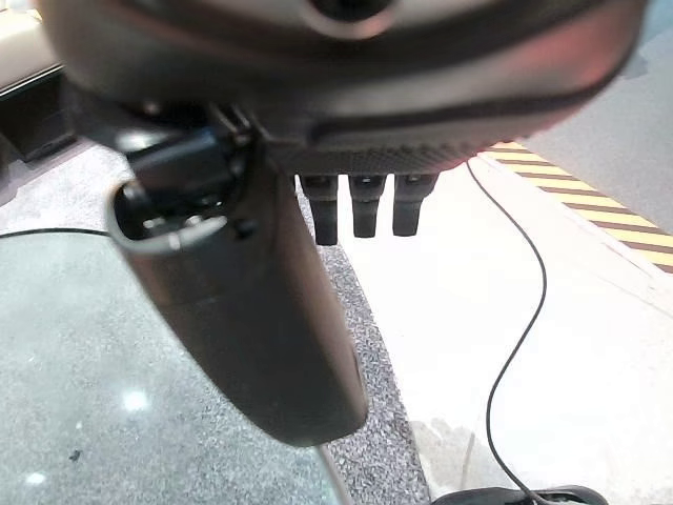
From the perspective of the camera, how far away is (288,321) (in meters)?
0.064

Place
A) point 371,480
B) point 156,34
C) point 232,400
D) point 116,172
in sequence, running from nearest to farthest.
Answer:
point 156,34 < point 232,400 < point 371,480 < point 116,172

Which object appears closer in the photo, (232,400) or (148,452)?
(232,400)

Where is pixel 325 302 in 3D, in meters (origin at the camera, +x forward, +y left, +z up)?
(0.073, 0.002, -0.009)

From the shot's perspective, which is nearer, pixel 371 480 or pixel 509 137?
pixel 509 137

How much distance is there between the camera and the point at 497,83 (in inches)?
1.91

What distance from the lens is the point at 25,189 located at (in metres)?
0.850

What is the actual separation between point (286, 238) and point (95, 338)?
0.659m

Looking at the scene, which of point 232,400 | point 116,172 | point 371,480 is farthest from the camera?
point 116,172

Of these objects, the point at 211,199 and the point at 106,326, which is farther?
the point at 106,326

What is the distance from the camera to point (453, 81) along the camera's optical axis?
0.048 metres

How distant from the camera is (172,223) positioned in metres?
0.059

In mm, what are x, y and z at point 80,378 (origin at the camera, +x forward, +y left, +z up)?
(515, 420, -185)

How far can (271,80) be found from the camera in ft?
0.152

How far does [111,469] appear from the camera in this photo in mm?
435

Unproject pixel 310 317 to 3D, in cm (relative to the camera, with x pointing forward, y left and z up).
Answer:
(6.8, 0.5, -1.1)

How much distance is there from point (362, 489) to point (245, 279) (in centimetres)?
45.8

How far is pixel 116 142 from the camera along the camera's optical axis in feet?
0.172

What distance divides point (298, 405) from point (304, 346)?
0.059 feet

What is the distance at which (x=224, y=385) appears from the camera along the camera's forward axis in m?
0.067

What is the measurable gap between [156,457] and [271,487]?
0.570 ft

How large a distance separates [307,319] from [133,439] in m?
0.540

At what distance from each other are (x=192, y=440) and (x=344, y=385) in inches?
18.77
